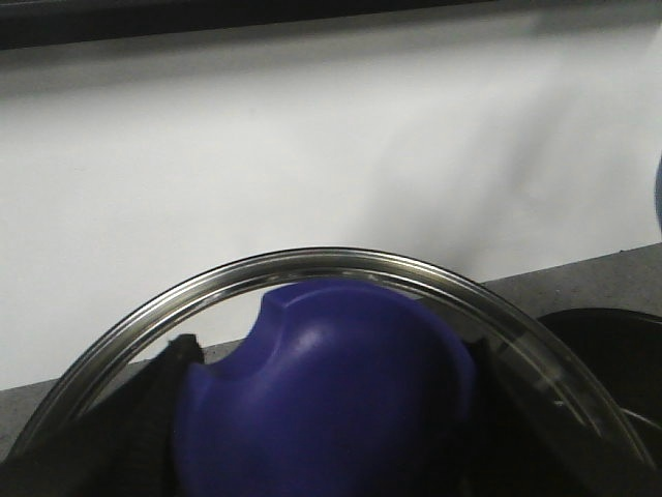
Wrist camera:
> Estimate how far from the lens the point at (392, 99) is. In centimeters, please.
About 40.3 centimeters.
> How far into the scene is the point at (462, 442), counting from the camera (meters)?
About 0.101 meters.
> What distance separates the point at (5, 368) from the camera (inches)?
About 17.5 inches.
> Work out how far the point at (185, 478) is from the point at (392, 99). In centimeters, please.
About 35.1 centimeters.
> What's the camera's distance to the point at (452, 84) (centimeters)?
About 41.0 centimeters.
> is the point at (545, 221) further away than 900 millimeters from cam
No.
